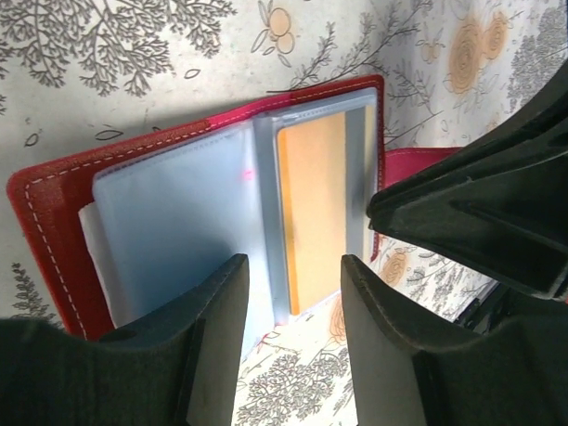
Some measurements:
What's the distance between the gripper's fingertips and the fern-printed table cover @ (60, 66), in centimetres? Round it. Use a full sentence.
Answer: The fern-printed table cover sits 9 centimetres from the gripper's fingertips.
